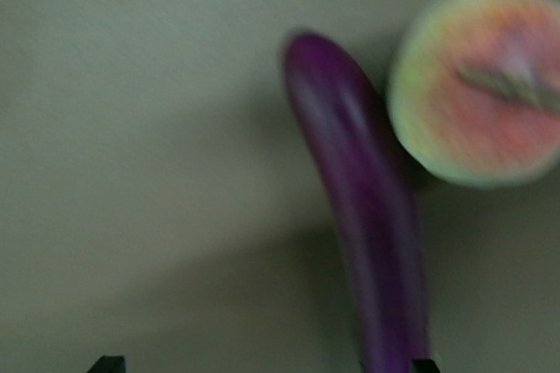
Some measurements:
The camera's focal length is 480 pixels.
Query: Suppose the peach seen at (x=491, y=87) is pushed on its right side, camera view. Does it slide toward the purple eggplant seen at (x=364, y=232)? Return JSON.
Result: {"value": "yes"}
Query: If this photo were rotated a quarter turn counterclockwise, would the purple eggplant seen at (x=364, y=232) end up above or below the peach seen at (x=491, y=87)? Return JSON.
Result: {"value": "below"}
